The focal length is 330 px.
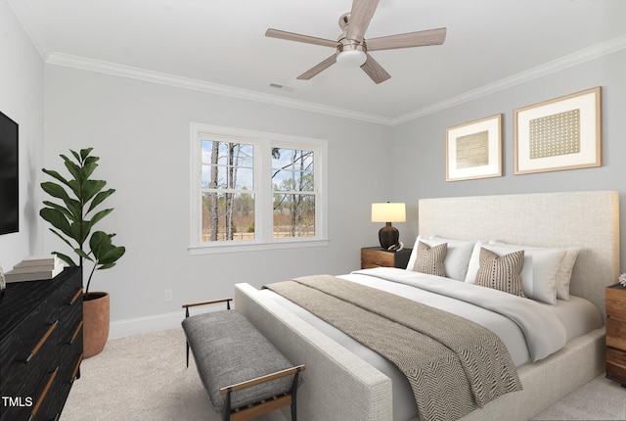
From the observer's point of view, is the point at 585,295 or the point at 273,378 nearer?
the point at 273,378

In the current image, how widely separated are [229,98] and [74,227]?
6.76ft

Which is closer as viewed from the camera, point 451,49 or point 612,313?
point 612,313

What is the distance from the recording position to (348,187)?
463cm

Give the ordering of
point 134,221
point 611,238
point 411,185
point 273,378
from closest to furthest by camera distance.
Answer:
point 273,378 < point 611,238 < point 134,221 < point 411,185

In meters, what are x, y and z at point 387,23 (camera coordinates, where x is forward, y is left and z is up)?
(2.47, -0.56, 1.40)

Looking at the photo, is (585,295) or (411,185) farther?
(411,185)

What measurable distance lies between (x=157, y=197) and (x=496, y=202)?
11.6ft

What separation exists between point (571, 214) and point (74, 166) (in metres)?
4.20

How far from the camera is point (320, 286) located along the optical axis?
276 centimetres

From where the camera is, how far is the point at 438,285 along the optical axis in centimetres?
271

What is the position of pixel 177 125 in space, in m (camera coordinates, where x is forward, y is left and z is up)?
(3.53, 1.46, 0.91)

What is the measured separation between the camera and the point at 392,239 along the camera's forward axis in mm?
4320

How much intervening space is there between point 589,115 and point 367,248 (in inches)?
109

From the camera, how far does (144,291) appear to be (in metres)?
3.35

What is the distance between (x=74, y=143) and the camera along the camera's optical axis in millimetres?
3092

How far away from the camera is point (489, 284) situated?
2645 millimetres

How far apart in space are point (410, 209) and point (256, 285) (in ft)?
7.89

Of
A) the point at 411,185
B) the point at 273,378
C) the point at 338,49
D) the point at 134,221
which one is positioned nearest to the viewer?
the point at 273,378

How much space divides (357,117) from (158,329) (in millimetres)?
3624

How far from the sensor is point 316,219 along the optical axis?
4.47 metres

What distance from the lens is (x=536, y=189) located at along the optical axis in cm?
330

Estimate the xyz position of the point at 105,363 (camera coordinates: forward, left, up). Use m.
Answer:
(2.67, 1.69, -1.24)
